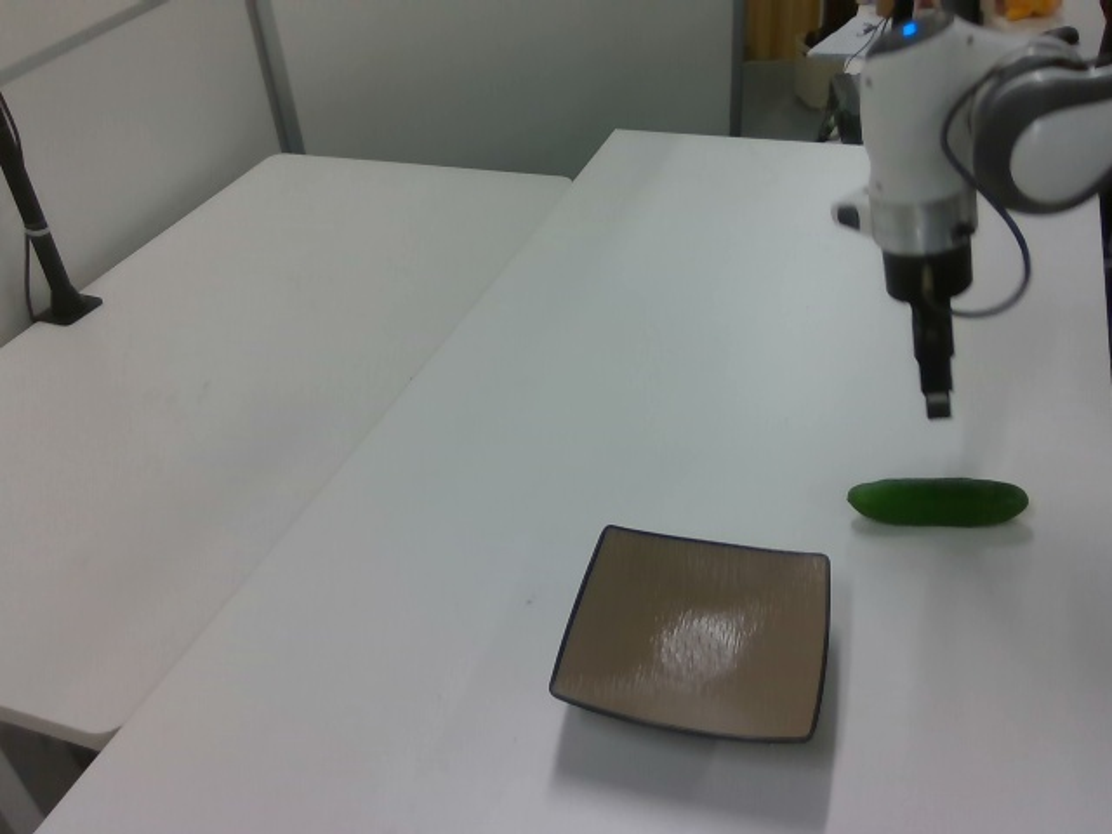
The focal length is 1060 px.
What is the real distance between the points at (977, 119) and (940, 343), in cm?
19.9
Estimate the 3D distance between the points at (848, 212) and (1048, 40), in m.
0.210
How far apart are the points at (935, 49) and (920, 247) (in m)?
0.165
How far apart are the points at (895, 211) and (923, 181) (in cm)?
3.4
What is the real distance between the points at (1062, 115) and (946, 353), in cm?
24.2
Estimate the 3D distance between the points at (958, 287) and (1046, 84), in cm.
21.2
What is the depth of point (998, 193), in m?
0.798
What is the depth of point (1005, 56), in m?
0.832
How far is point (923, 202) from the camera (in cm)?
88.6
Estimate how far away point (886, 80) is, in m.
0.841
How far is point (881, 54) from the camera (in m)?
0.843
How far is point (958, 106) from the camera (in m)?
0.848
